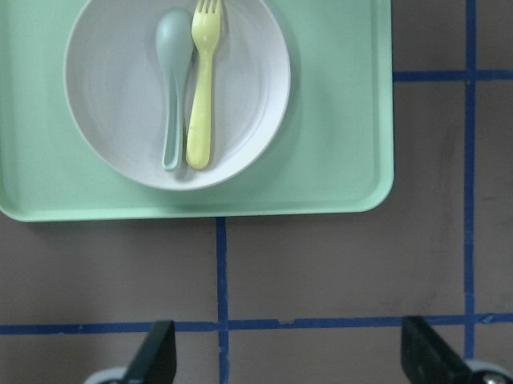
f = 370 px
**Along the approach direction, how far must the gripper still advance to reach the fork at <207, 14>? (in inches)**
7.7 in

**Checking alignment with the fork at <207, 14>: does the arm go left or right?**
left

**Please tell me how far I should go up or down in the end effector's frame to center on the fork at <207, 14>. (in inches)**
up by 7.9 in

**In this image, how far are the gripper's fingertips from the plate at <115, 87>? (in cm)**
28.7 cm

